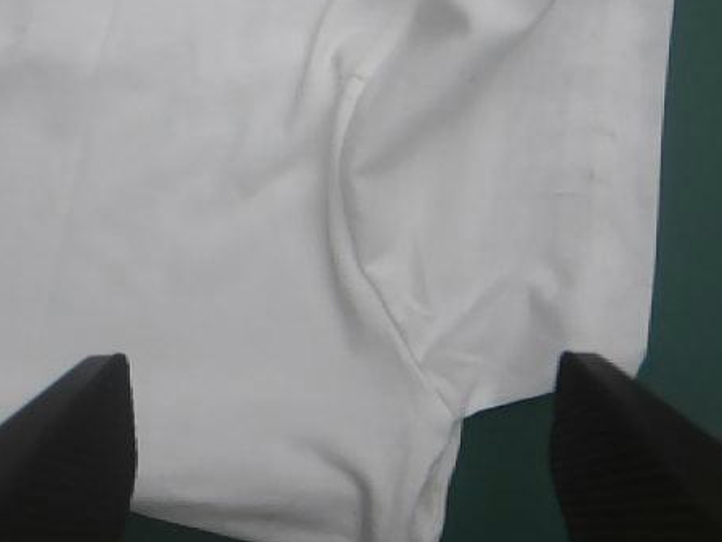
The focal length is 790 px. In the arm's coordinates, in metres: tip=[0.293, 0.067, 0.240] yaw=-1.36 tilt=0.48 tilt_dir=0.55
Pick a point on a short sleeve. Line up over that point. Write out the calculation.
Short sleeve: pixel (523, 175)
Going straight down, the gripper lands at: (407, 333)
Gap right in the image ≈ 0.041 m
Gap up in the image ≈ 0.056 m
Image right, in the arm's axes = (cos(yaw), sin(yaw)) = (cos(-1.36), sin(-1.36)) = (0.209, -0.978)
Image up, in the arm's axes = (-sin(yaw), cos(yaw)) = (0.978, 0.209)
Move = gap right · image right + gap up · image up = 0.041 · (0.209, -0.978) + 0.056 · (0.978, 0.209) = (0.063, -0.028) m
New position = tip + move = (0.293, 0.067) + (0.063, -0.028) = (0.356, 0.039) m
Length of the move = √(0.063² + (-0.028)²) = 0.069 m
Lined up before the move (within 0.02 m)? 0.069 ≥ 0.02, so no
